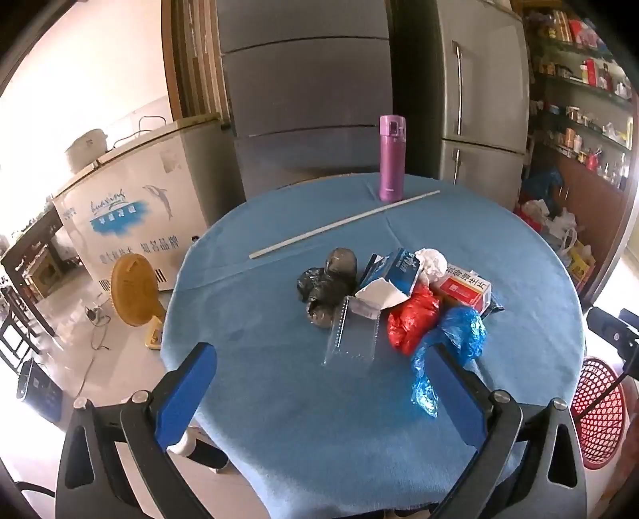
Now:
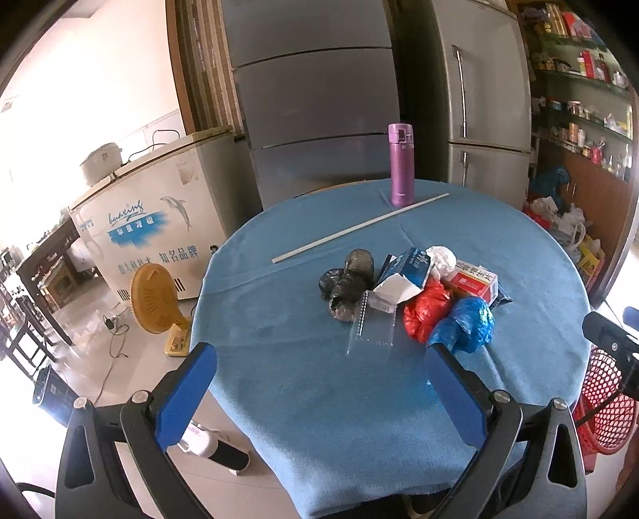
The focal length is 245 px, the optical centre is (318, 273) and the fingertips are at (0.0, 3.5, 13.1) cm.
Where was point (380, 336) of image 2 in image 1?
[361, 345]
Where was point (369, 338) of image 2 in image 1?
[349, 350]
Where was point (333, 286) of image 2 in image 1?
[312, 287]
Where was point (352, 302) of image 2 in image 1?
[332, 306]
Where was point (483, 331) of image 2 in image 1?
[473, 345]
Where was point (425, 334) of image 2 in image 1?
[410, 346]
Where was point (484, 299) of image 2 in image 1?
[476, 309]
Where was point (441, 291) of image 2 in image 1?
[429, 299]
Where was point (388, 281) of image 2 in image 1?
[372, 286]
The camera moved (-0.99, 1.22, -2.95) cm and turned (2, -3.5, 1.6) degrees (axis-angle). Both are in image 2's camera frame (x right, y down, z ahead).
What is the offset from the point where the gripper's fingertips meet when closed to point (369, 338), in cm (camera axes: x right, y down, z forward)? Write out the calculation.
In image 1: (349, 350)
Lens distortion: small
With the camera's turn undone = (349, 350) rotated by (-2, 3.5, -1.6) degrees = (367, 359)
Shift in y = 359 - 338 = 21 px
Pixels from centre = 359 - 273 = 86 px
Depth = (focal length × move down - pixels from centre × move ahead) / shift = (245 × 1.22 - 86 × (-2.95)) / 21 = (298.9 - (-253.7)) / 21 = 552.6 / 21 = 26.3 cm
Right of the camera ≈ 5.6 cm
Down from the camera ≈ 7.2 cm
Offset = (right, down, depth) - fingertips = (5.6, 7.2, 26.3) - (0.0, 3.5, 13.1) = (5.6, 3.7, 13.2) cm
If I closed now, would that point be between the fingertips? no
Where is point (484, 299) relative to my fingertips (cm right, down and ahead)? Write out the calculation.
In image 1: (476, 309)
Lens distortion: too large to triangulate
Estimated depth ≈ 27.3 cm
Right of the camera ≈ 22.2 cm
Down from the camera ≈ 3.4 cm
Offset = (right, down, depth) - fingertips = (22.2, 3.4, 27.3) - (0.0, 3.5, 13.1) = (22.2, -0.1, 14.2) cm
If I closed now, would that point be between the fingertips? no
